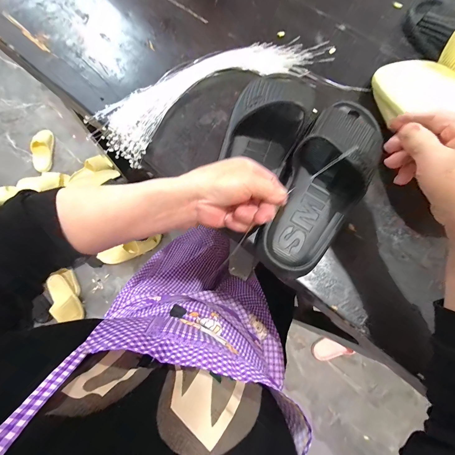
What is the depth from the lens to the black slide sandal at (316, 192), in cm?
31.4
